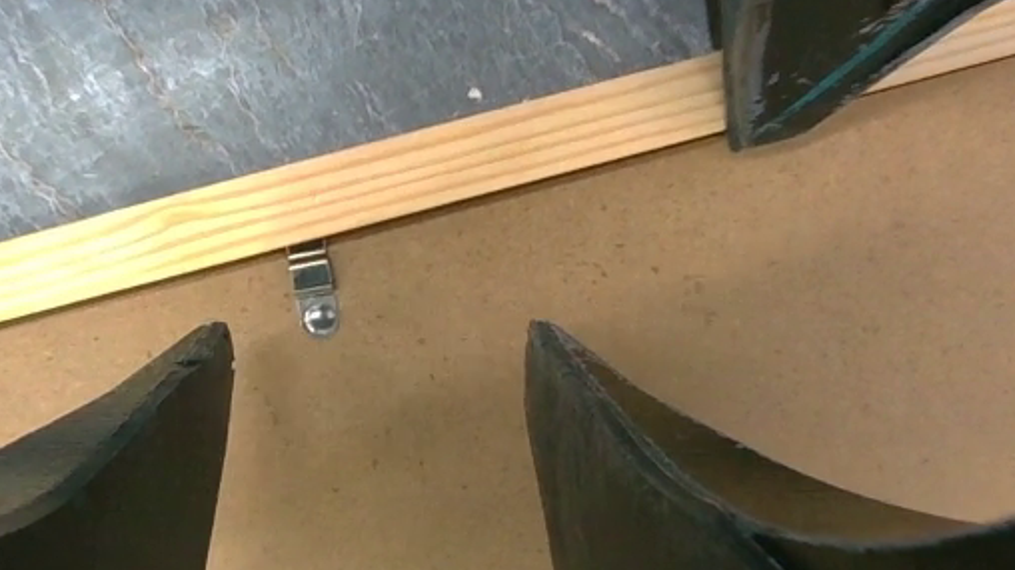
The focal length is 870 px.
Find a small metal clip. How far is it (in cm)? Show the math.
Position in the image: (308, 257)
Endpoints: (306, 242), (322, 337)
Size in pixels = √((322 − 306)² + (337 − 242)²) = 96 px
True size ≈ 1.9 cm
Distance from the camera = focal length × true size / size in pixels = 870 × 1.9 / 96 = 17.2 cm
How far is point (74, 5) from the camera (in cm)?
17.9
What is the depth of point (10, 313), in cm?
16.2
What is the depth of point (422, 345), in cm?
17.3
